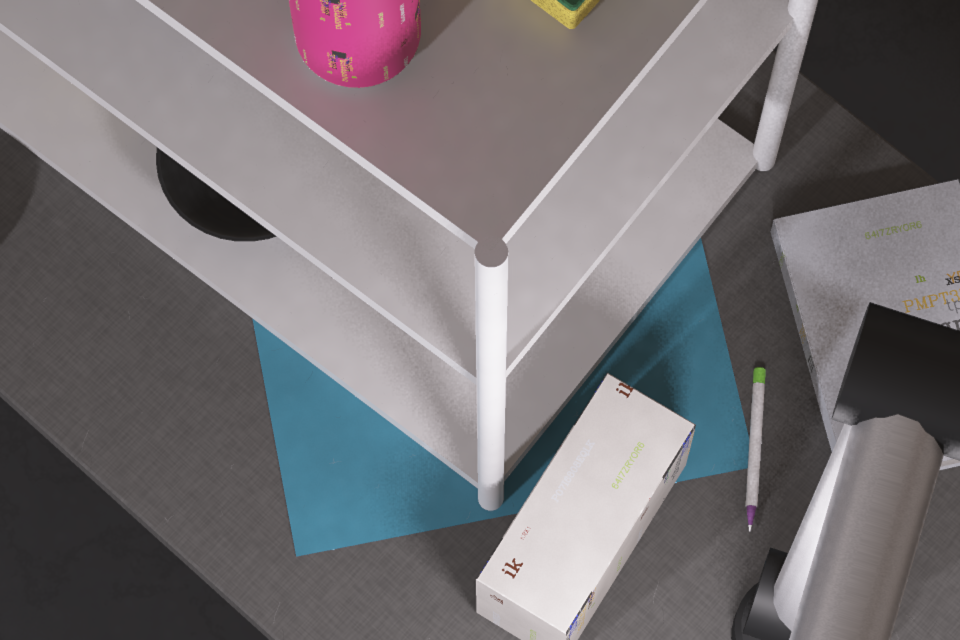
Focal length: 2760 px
<question>the depth at the pen seen at 755,443? Round it.</question>
<answer>1.9 meters.</answer>
<question>How much farther from the camera is pixel 97,560 than the box seen at 584,515? Round it.</question>
<answer>0.8 meters behind.</answer>
<question>What is the depth value of pixel 312,159? Round it.</question>
<answer>Roughly 1.7 meters from the viewpoint.</answer>
<question>What depth would a depth sensor at the camera report for pixel 845,313? Round it.</question>
<answer>1.9 meters from the camera.</answer>
<question>Find the distance between pixel 590,184 and the camera. Round it.</question>
<answer>Depth: 1.7 meters.</answer>
<question>Straight-line distance, the box seen at 584,515 to pixel 312,159? Round it.</question>
<answer>approx 0.3 meters</answer>
